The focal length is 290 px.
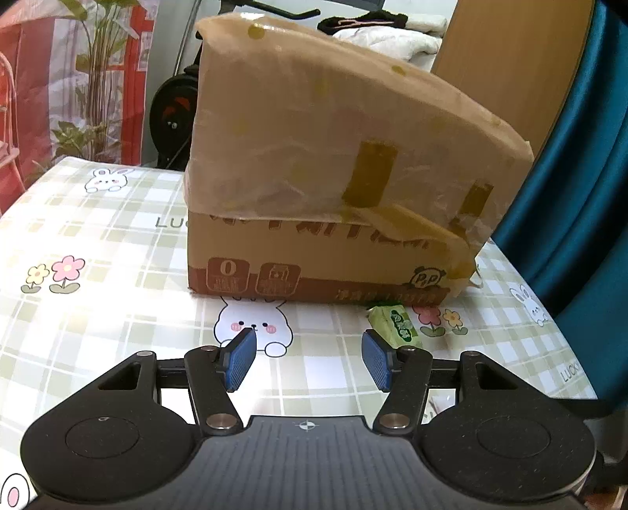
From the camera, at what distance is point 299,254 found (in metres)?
0.242

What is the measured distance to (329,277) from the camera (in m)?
0.268

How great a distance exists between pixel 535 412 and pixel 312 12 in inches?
53.57

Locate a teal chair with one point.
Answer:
(581,176)

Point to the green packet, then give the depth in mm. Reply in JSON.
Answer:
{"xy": [396, 325], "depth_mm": 278}

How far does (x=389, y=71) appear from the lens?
0.479 feet

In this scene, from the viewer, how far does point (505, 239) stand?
622mm

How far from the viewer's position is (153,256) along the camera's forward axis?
281 millimetres

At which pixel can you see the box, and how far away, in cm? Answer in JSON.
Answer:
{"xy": [333, 176], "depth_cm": 19.5}

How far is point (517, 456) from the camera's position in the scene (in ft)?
0.126

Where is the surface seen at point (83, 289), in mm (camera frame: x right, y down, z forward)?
(-212, 25, 223)

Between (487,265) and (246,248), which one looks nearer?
(246,248)

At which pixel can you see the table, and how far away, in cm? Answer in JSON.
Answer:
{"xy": [98, 243], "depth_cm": 27.0}

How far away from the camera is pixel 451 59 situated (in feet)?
1.509

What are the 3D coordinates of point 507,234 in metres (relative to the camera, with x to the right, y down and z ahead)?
(0.509, -0.075, 0.612)

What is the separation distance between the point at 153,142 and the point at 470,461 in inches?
61.96

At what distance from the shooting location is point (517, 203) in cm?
57.3

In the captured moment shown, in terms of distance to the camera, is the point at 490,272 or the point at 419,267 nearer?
the point at 419,267

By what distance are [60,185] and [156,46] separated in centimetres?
121.8

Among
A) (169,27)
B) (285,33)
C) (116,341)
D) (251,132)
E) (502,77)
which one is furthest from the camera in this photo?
(169,27)

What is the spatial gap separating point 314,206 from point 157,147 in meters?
1.355
